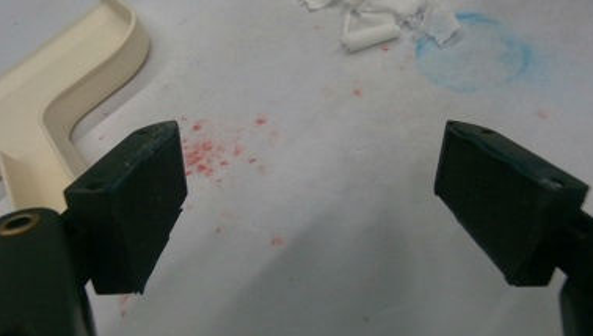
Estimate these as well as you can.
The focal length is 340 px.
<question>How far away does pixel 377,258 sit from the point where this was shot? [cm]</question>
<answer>Roughly 11.6 centimeters from the viewpoint.</answer>
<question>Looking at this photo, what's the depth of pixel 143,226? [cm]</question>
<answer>7.6 centimeters, roughly.</answer>
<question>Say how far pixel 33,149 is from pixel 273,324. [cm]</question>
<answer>Roughly 16.3 centimeters in a straight line.</answer>
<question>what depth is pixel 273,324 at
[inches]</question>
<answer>Somewhere near 4.4 inches.</answer>
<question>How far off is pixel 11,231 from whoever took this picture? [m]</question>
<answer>Pixel 11,231 sits about 0.062 meters away.</answer>
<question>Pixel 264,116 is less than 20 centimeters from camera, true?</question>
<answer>yes</answer>
